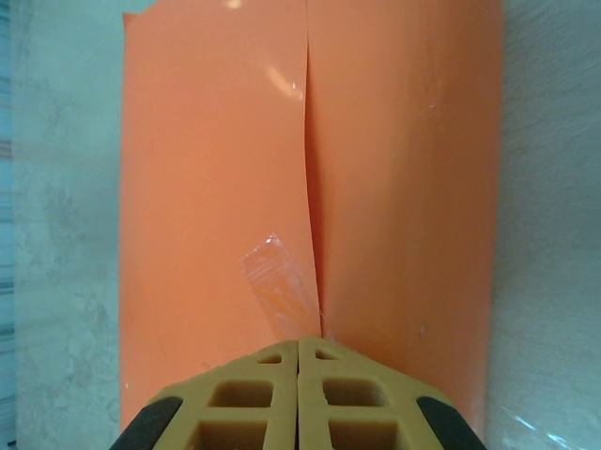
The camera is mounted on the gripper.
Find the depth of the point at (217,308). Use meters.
0.131m.
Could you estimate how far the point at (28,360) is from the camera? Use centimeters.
51.5cm.
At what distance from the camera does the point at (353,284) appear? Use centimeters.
10.4cm.
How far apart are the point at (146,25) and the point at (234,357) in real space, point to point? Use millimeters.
138mm.
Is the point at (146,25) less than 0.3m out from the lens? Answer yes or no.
Yes.
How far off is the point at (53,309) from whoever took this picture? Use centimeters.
44.8cm.
